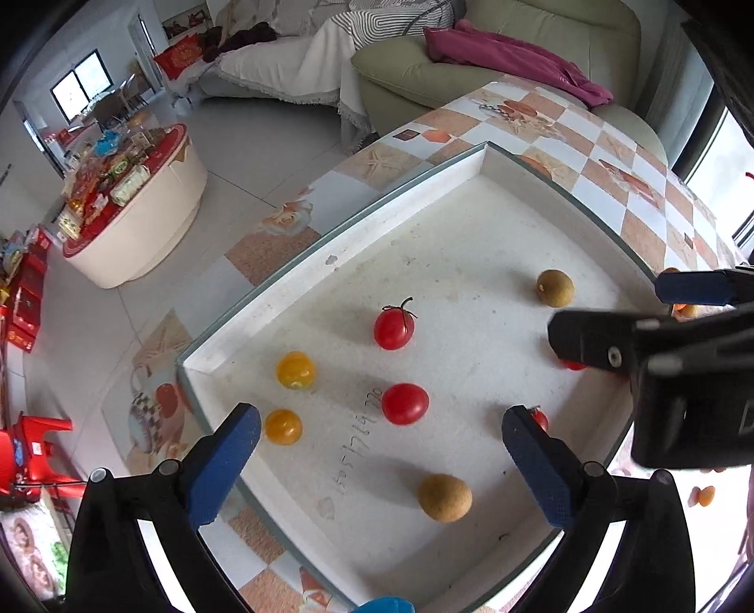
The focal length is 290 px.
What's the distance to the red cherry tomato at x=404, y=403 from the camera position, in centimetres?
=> 13.9
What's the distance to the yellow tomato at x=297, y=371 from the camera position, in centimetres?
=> 14.9
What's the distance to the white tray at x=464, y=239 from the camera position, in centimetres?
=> 20.0
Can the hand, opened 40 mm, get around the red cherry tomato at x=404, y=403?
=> yes
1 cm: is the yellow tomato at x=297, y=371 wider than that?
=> yes
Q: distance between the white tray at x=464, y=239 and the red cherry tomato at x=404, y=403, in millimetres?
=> 127
